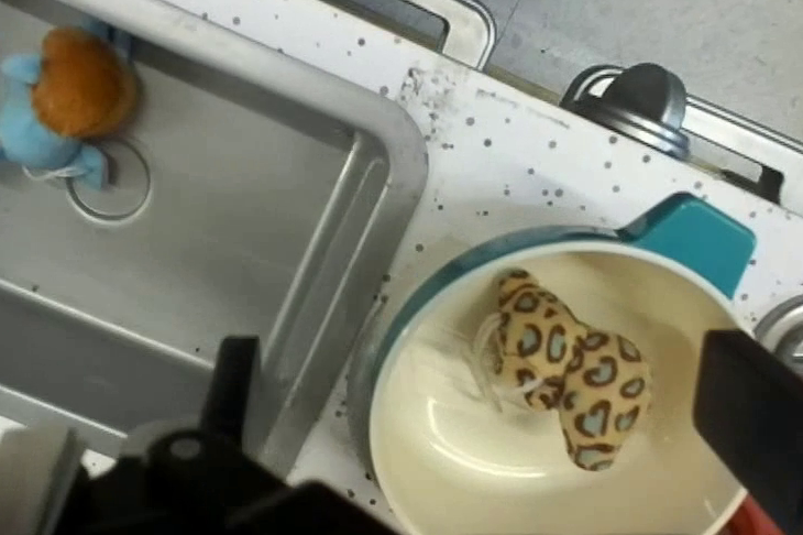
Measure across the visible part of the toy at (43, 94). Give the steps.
Real size ≈ 6.3 cm
Opposite edges: (34, 176), (50, 31)
Apparent size = √((50 − 34)² + (176 − 31)²) = 146 px
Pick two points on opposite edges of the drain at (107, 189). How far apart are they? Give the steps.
Real size ≈ 4.0 cm
Opposite edges: (84, 213), (141, 155)
Apparent size = √((141 − 84)² + (213 − 155)²) = 81 px
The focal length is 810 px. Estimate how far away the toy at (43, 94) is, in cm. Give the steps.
Distance from the camera = focal length × real size / apparent size = 810 × 6.3 / 146 = 35.0 cm
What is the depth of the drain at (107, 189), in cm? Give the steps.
Distance from the camera = focal length × real size / apparent size = 810 × 4.0 / 81 = 40.0 cm
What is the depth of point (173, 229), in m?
0.388
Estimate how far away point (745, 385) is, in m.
0.136
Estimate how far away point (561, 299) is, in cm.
28.3
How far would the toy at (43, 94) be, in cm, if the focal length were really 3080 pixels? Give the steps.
Distance from the camera = focal length × real size / apparent size = 3080 × 6.3 / 146 = 132.9 cm
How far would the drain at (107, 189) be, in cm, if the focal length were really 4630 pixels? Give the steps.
Distance from the camera = focal length × real size / apparent size = 4630 × 4.0 / 81 = 228.6 cm
